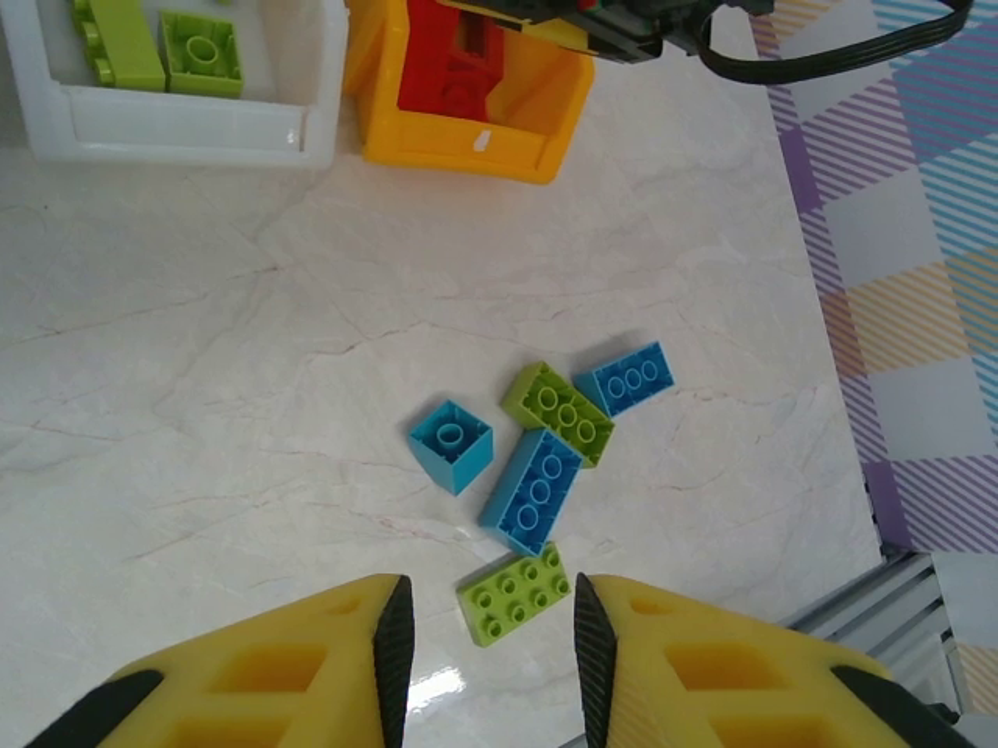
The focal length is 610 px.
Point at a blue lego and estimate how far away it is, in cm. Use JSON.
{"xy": [524, 505], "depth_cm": 32.8}
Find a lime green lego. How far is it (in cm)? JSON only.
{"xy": [504, 599], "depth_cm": 32.6}
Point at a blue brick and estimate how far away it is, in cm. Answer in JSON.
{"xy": [640, 374], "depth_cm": 38.9}
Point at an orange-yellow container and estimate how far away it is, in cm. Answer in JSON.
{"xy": [538, 97], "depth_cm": 36.2}
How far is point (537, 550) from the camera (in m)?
0.33
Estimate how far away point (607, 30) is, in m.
0.24
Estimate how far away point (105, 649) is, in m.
0.24
